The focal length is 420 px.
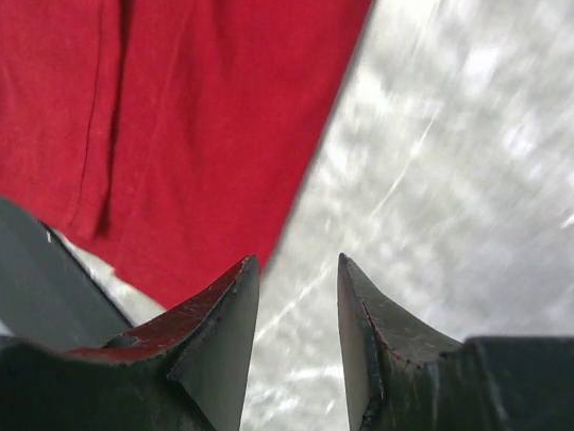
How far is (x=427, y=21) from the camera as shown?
0.20 meters

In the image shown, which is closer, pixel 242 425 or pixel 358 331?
pixel 358 331

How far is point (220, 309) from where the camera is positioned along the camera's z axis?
9.8cm

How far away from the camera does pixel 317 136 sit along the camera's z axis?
0.23m

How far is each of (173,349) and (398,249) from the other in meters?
0.18

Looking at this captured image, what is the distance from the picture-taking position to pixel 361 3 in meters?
0.20

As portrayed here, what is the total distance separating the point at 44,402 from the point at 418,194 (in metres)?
0.20

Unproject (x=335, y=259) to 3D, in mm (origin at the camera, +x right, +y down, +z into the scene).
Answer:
(29, 26, 247)

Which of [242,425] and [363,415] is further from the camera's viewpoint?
[242,425]

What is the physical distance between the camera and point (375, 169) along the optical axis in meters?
0.22

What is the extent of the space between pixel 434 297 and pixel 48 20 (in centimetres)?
29.3

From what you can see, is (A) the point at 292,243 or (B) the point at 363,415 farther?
(A) the point at 292,243

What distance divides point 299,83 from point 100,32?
0.13 metres

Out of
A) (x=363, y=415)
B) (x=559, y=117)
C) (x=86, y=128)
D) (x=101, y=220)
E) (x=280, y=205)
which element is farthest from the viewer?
(x=101, y=220)

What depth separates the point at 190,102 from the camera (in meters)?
0.25

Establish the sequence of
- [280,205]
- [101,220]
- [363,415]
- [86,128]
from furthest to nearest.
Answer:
[101,220] > [86,128] > [280,205] > [363,415]

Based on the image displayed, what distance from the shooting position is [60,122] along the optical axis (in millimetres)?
291

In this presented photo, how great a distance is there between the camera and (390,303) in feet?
0.33

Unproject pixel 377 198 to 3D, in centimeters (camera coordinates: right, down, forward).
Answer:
(5.0, -0.9, 22.8)

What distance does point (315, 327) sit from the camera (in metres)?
0.27

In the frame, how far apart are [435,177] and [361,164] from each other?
0.04 metres

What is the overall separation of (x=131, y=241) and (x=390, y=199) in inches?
7.21

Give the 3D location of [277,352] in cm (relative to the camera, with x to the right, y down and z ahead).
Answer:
(-0.6, 9.2, 28.2)
